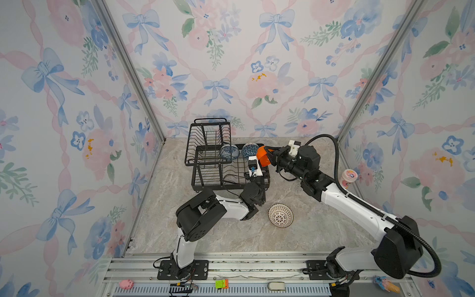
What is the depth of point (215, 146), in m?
0.93
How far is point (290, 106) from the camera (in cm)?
107.4
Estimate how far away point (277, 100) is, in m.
1.04
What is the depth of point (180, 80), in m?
0.95
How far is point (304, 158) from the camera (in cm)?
57.6
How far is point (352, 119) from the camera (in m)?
1.08
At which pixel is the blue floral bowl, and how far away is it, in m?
(229, 152), 1.114 m
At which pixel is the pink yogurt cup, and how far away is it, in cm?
(349, 175), 91.9 cm
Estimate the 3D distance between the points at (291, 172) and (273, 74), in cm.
54.5
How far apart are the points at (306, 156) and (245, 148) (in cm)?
55.9
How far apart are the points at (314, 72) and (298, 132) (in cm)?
39.7
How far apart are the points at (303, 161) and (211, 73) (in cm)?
65.1
